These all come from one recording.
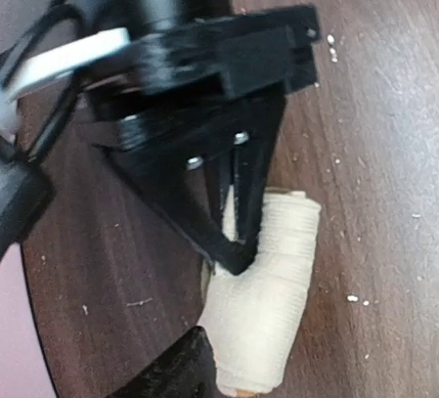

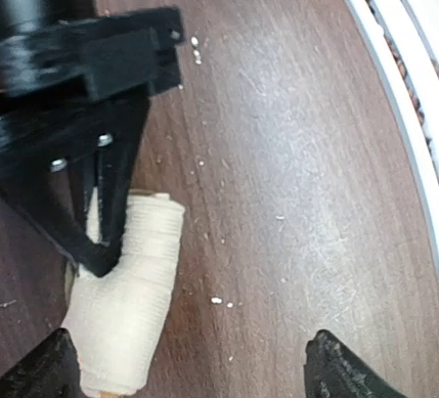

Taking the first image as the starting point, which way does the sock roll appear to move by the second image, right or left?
left
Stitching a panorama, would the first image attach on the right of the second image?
no
